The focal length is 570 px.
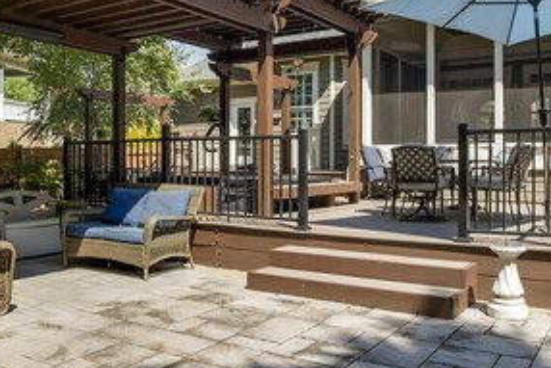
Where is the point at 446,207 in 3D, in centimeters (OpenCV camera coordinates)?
(247, 32, 842)

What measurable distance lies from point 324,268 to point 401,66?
21.6 feet

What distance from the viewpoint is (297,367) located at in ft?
11.2

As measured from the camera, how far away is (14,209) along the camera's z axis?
684cm

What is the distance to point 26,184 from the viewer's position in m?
11.7

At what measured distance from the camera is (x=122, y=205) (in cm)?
625

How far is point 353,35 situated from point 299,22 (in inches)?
33.7

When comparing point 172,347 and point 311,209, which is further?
point 311,209

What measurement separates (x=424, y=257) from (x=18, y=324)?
3.42 m

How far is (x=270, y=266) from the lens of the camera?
227 inches

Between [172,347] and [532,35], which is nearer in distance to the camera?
[172,347]

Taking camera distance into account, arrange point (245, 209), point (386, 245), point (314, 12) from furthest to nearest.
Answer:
point (314, 12) → point (245, 209) → point (386, 245)

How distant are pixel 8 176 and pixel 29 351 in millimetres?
10106

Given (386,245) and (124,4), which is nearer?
(386,245)

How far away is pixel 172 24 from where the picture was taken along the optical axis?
7561mm

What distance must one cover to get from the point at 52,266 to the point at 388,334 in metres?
3.95

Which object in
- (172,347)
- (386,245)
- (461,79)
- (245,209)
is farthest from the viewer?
(461,79)

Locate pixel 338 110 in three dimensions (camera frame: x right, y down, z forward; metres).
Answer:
(1.26, -1.51, 11.55)

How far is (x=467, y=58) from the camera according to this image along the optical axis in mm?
10600

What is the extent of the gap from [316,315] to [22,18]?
5148mm

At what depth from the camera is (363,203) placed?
30.3 feet

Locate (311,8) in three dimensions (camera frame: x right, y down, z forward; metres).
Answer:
(0.47, -2.35, 7.51)

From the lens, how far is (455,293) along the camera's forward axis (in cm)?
450
